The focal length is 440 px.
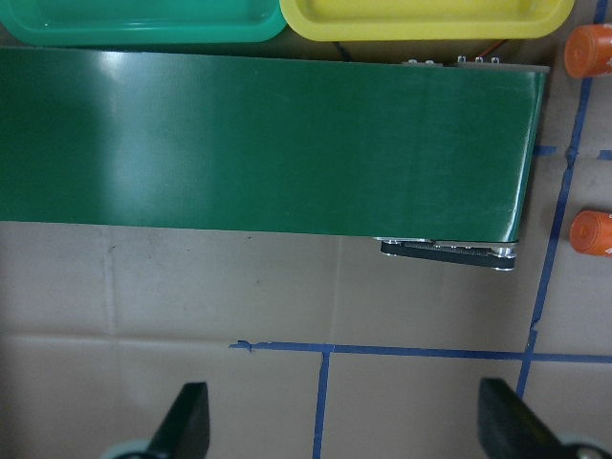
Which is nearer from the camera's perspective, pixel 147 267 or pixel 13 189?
pixel 13 189

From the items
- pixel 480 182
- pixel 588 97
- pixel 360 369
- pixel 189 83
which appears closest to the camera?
pixel 189 83

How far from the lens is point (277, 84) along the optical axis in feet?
1.196

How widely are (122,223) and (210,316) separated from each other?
0.524 ft

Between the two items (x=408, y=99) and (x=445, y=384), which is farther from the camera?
(x=445, y=384)

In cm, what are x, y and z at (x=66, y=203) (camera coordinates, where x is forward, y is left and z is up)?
(38.8, 21.6, 2.1)

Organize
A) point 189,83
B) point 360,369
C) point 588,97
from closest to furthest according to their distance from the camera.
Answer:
point 189,83
point 588,97
point 360,369

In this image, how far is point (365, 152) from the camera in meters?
0.381

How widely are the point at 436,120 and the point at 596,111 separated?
0.649 ft

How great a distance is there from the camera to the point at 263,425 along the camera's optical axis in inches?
21.37

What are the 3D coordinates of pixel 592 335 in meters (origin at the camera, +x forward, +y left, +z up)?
(0.515, -0.329, -0.127)

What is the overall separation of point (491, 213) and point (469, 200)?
24 millimetres

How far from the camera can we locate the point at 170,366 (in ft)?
1.704

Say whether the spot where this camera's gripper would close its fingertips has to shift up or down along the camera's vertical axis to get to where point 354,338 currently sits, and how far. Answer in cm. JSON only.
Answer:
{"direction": "down", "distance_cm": 7.0}

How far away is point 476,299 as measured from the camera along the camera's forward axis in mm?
500

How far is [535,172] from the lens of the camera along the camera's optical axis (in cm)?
46.1

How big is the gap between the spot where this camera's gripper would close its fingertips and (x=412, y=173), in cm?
26.2

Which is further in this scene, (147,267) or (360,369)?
(360,369)

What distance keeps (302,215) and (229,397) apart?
27.1 cm

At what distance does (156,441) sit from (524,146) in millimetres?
372

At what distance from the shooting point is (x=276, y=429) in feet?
1.788

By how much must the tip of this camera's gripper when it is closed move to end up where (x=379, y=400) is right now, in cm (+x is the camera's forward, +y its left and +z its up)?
(37.5, -7.1, -15.0)

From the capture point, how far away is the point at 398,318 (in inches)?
19.88

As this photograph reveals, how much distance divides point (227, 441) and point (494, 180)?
17.25 inches

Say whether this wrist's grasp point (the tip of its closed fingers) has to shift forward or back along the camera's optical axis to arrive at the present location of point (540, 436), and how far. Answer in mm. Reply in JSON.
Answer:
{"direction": "back", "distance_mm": 49}

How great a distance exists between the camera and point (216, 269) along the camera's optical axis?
19.12 inches

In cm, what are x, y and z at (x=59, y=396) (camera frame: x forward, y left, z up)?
(52.9, 30.4, -20.5)
